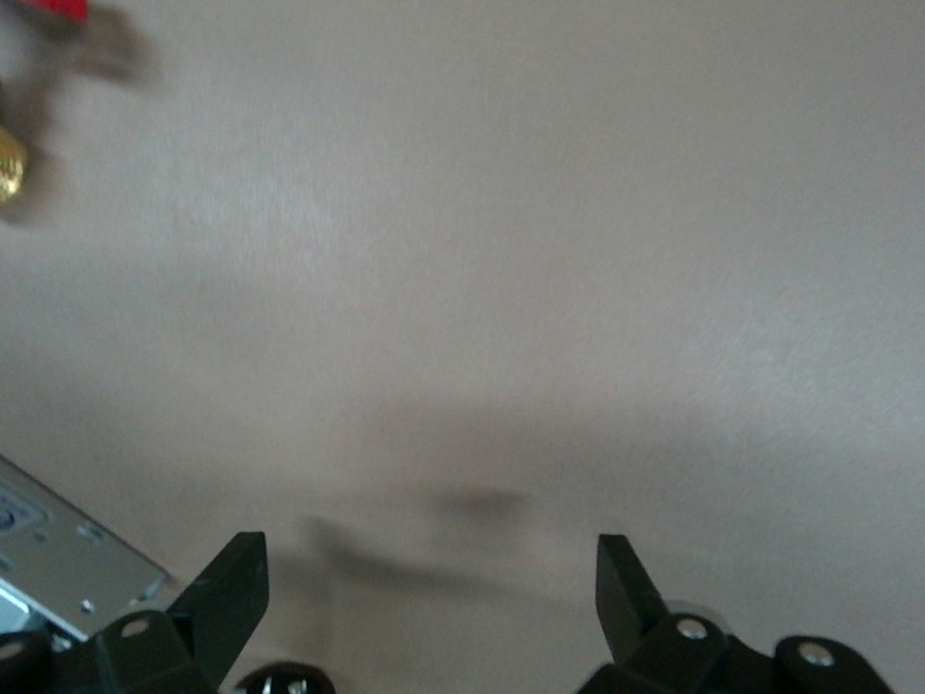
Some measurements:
Move the jaws to point at the perforated metal box near [64, 557]: how far each way? A rough figure will do. -> 10 centimetres to the left and 0 centimetres up, roughly.
